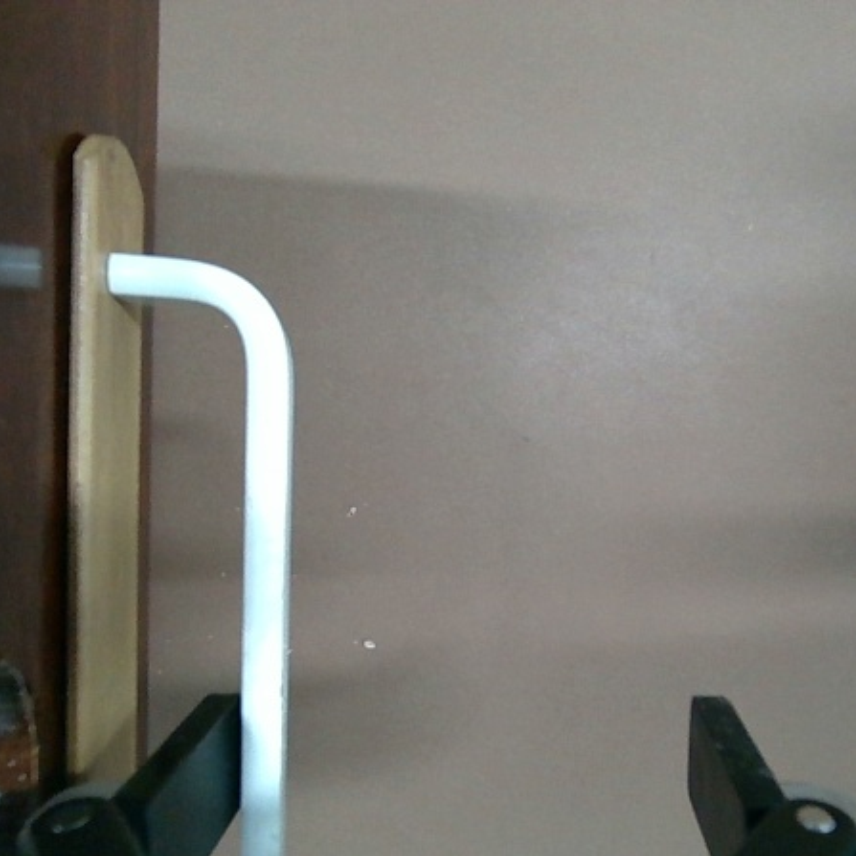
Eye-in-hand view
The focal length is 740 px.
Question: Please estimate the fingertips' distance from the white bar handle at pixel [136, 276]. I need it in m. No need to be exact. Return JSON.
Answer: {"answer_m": 0.12}

